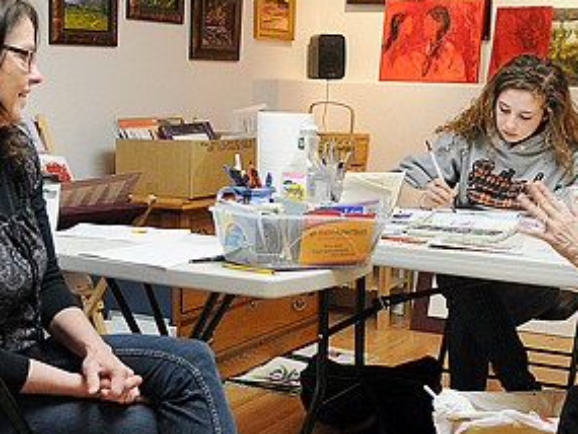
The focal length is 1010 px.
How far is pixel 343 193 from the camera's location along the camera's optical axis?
8.41 feet

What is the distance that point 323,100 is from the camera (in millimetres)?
5398

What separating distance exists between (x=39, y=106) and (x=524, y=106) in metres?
1.84

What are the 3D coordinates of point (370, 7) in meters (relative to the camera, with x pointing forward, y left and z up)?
(5.53, -0.44, 1.15)

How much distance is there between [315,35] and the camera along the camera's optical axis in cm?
562

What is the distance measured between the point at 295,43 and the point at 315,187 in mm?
3127

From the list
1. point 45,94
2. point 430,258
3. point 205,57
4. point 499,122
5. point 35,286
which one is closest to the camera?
point 35,286

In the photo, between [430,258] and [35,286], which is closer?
[35,286]

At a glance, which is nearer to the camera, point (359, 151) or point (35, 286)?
point (35, 286)

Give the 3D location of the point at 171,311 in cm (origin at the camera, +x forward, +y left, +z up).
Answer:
(392, 44, -36)

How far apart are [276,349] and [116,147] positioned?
1.08 meters

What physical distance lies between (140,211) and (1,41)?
185cm

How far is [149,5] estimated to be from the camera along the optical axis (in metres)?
4.44

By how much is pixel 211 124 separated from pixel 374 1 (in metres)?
1.24

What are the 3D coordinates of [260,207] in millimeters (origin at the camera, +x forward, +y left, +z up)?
(2195, 59, 20)

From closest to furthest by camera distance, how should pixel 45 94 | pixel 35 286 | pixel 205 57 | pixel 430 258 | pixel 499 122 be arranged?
pixel 35 286
pixel 430 258
pixel 499 122
pixel 45 94
pixel 205 57

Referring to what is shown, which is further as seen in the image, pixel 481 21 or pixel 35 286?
pixel 481 21

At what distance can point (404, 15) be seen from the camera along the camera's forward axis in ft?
17.2

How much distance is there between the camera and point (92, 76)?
4187 mm

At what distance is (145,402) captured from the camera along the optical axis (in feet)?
6.16

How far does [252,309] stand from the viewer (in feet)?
14.4

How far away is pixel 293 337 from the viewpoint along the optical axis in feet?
15.0

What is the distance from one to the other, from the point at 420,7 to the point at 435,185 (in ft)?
7.33
